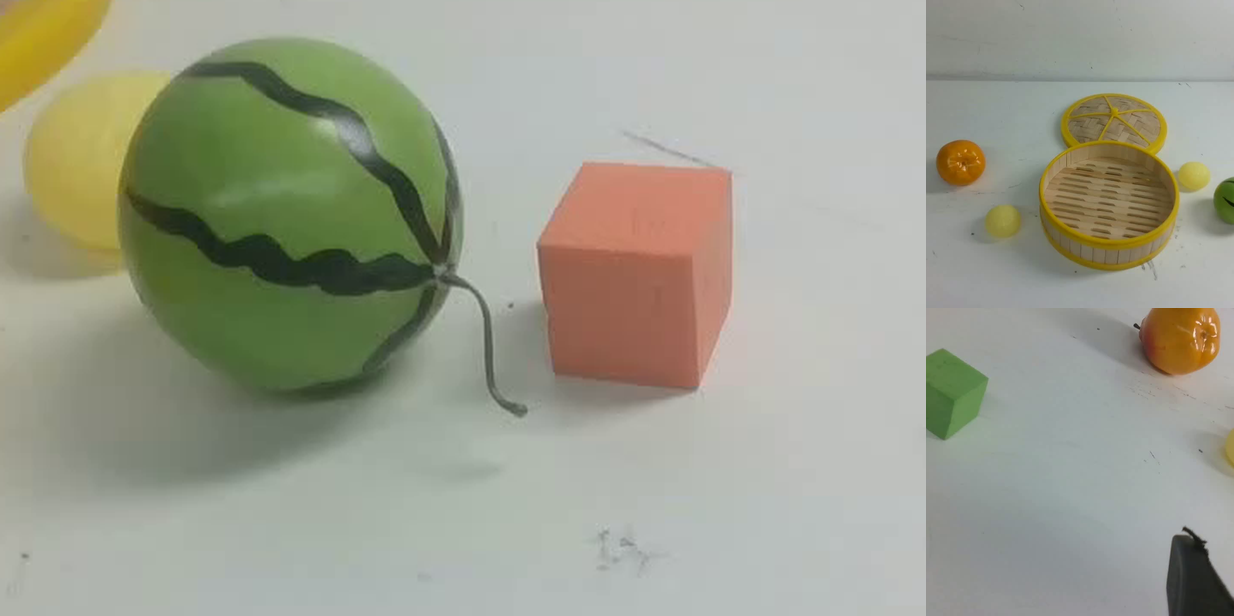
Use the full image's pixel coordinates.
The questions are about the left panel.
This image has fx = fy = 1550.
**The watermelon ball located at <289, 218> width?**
Approximately 7.4 cm.

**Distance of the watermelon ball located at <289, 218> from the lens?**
Approximately 31.8 cm.

